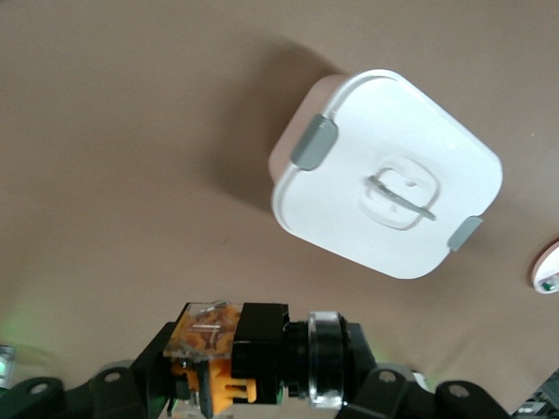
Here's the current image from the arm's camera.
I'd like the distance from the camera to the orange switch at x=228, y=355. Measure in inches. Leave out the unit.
4.8
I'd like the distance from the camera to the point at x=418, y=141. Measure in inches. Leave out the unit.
18.3
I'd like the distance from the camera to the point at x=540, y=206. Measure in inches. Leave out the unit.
32.6
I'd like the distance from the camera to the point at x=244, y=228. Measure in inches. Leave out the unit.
25.4
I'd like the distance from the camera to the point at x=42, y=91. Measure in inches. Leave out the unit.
18.4
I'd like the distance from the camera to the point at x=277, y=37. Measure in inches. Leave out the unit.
20.0
